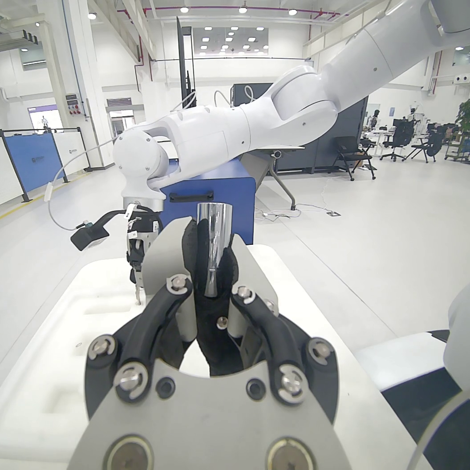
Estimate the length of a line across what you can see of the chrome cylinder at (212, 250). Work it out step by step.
True size ~ 5.4 cm
Edge pixels: (211, 297), (215, 202)
Size in pixels = sqrt((215 - 211)**2 + (297 - 202)**2) = 95 px
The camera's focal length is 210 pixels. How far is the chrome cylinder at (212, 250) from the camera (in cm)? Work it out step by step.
Distance from the camera = focal length * true size / size in pixels = 210 * 5.4 / 95 = 11.9 cm
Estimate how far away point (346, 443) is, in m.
0.245
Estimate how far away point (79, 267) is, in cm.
173.9
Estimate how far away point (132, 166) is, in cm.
33.6
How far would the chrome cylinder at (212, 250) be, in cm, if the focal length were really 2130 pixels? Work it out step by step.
Distance from the camera = focal length * true size / size in pixels = 2130 * 5.4 / 95 = 121.1 cm
